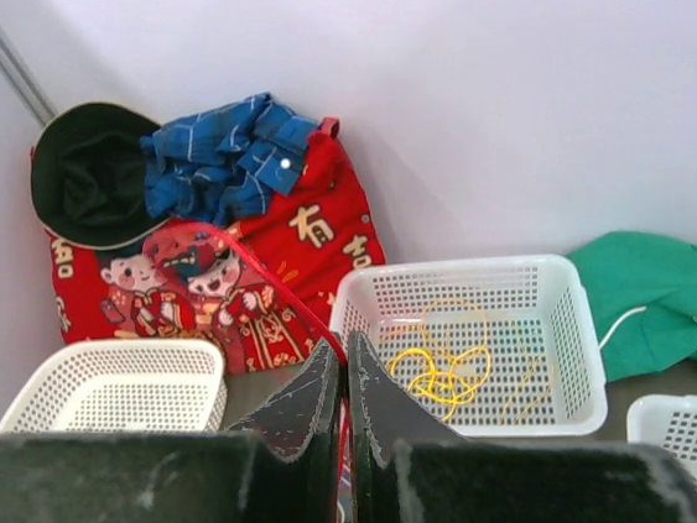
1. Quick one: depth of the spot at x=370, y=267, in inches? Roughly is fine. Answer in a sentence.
From the viewpoint of this photo, the spot at x=370, y=267 is 30in away.
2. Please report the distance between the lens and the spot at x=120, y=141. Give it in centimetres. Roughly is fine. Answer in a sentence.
The distance from the camera to the spot at x=120, y=141 is 86cm.
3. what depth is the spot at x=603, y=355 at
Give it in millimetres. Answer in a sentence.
Seen from the camera, the spot at x=603, y=355 lies at a depth of 635mm.
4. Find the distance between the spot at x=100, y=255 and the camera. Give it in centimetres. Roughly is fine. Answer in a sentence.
The spot at x=100, y=255 is at a depth of 84cm.
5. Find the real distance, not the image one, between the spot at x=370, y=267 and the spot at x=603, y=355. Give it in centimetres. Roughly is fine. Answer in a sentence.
Measured in 3D, the distance from the spot at x=370, y=267 to the spot at x=603, y=355 is 35cm.
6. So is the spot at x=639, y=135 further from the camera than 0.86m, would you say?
no
